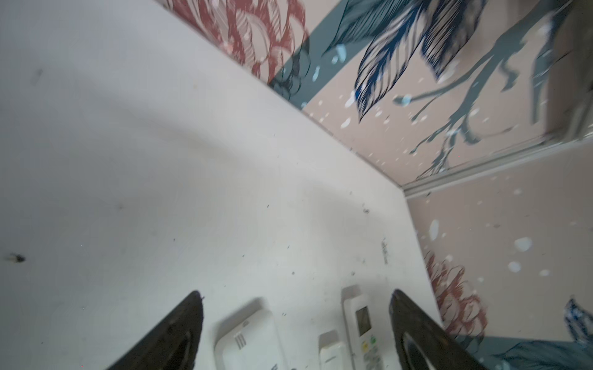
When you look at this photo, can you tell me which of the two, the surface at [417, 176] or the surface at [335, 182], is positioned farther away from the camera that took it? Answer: the surface at [417, 176]
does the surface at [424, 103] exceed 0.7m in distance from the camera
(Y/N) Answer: N
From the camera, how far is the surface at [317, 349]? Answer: 0.234m
